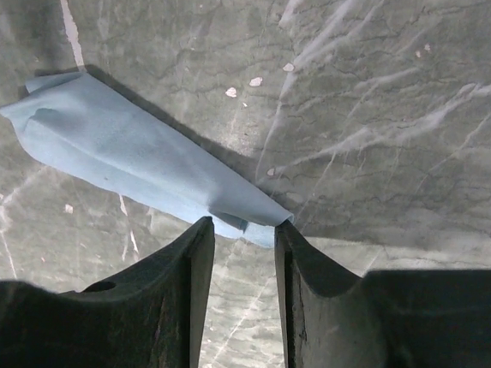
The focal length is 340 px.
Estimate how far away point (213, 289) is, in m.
0.194
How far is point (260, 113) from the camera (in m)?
0.127
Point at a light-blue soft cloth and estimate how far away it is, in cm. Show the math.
Pixel: (74, 125)
Edges: (29, 95), (262, 246)
Apparent size = √((262 - 29)² + (246 - 95)²) = 278 px
True size ≈ 12.5 cm
Distance from the camera = focal length × true size / apparent size = 340 × 12.5 / 278 = 15.3 cm
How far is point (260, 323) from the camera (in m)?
0.195
